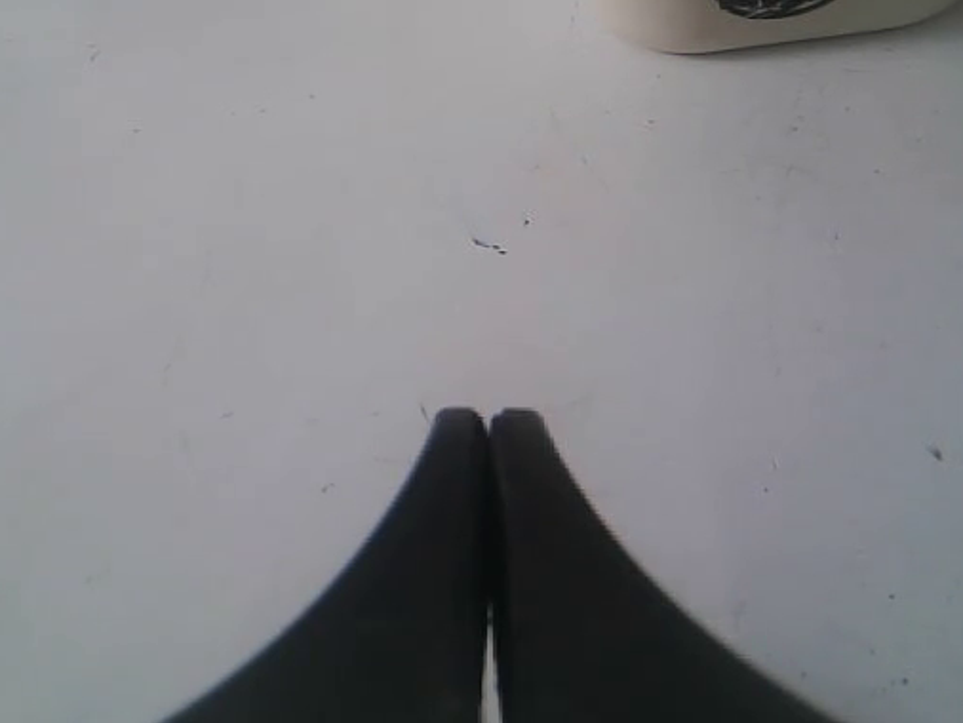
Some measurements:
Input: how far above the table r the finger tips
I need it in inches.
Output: 4.7
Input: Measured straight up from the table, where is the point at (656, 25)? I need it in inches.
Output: 0.7
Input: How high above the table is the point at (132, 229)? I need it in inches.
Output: 0.0
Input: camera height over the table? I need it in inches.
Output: 8.9
